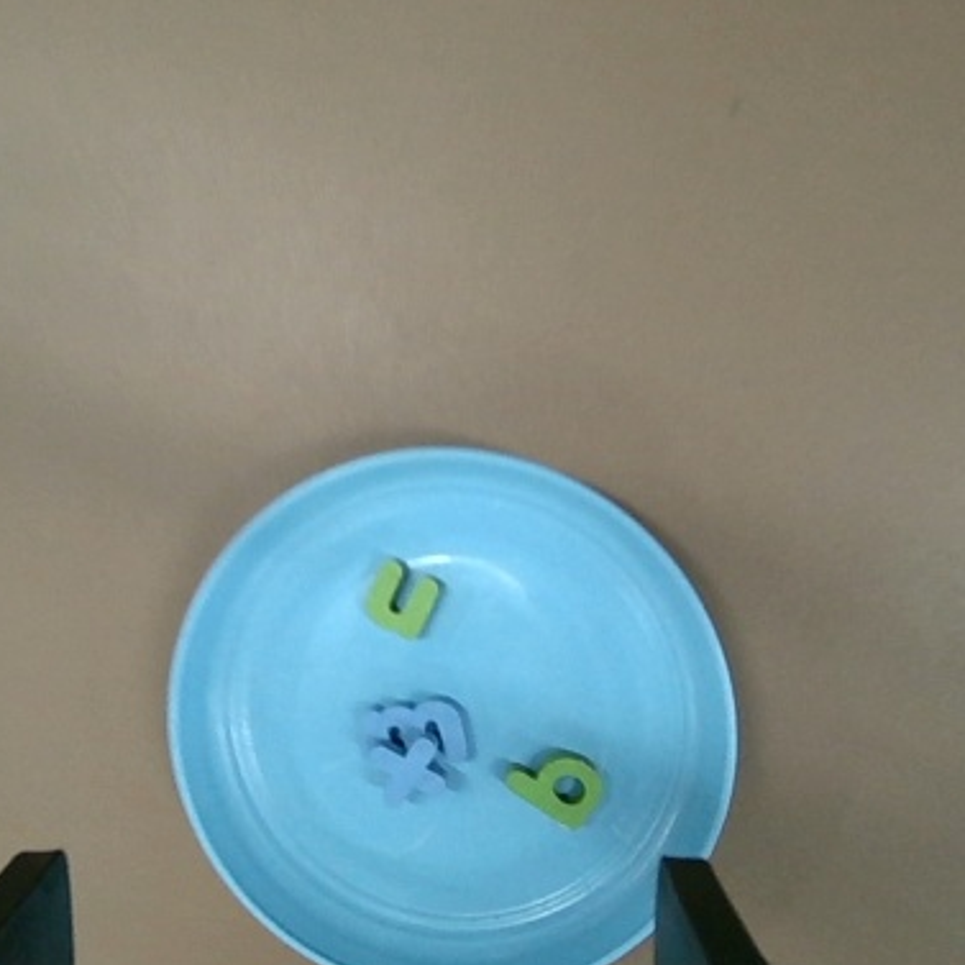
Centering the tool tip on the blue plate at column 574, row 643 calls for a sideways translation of 0.06 m to the right.
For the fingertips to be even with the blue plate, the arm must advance 0.19 m.
